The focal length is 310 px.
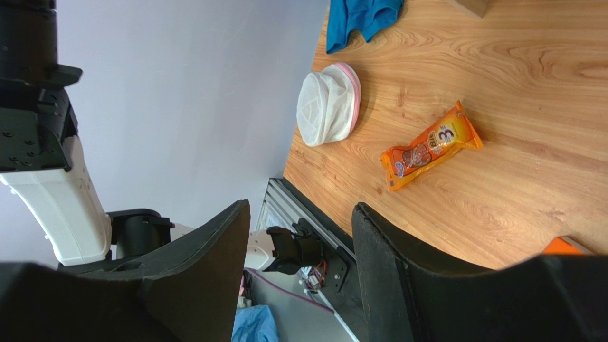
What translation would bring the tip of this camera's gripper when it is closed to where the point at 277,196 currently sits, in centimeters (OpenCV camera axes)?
(-6.5, 5.9, 73.7)

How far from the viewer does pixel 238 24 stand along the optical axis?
0.713 m

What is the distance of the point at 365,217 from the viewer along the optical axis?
4.46 inches

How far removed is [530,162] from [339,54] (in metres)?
0.456

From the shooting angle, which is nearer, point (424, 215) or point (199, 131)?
point (424, 215)

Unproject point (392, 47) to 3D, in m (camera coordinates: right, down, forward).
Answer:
(0.171, -0.227, 0.564)

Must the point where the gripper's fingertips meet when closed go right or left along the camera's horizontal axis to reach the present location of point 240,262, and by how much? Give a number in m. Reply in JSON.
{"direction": "left", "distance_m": 0.024}

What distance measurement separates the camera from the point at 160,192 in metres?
0.798

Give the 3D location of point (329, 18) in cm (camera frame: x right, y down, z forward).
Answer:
(6.9, -34.9, 70.4)

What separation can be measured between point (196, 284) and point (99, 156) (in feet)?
2.485

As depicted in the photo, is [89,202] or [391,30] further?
[391,30]

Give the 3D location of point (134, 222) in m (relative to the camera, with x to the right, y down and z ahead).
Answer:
(-0.242, 0.076, 0.446)

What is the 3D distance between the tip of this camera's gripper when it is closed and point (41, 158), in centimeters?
26.0

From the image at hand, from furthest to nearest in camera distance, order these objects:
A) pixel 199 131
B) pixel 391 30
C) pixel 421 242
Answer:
1. pixel 199 131
2. pixel 391 30
3. pixel 421 242

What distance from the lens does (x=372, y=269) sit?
0.331 feet

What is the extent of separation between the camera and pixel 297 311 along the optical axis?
750 millimetres

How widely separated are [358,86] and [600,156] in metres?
0.364

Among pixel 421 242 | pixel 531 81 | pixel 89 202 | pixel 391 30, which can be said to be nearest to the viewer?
pixel 421 242

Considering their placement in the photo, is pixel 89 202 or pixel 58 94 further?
pixel 89 202

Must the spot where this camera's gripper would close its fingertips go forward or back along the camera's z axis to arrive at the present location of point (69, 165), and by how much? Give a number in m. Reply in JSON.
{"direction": "forward", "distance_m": 0.139}

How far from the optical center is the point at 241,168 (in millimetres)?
878

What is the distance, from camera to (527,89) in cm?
37.4

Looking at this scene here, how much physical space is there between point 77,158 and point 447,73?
0.499 m

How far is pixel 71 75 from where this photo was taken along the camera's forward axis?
0.846 feet

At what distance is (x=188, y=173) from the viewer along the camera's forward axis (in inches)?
31.95

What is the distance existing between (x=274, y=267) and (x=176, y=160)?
0.388 meters

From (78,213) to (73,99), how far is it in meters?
0.409
